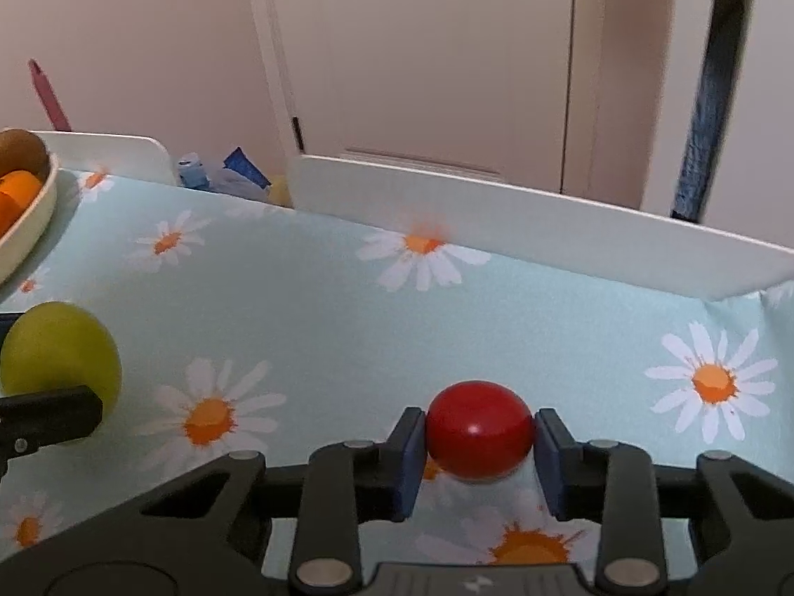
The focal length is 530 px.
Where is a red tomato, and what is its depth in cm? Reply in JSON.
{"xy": [480, 438], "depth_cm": 13.1}
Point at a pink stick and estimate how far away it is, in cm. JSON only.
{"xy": [48, 93], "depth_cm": 45.3}
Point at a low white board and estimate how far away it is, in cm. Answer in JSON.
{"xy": [540, 230], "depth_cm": 22.7}
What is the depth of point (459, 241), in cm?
24.6
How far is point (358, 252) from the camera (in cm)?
24.8
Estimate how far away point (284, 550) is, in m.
0.150
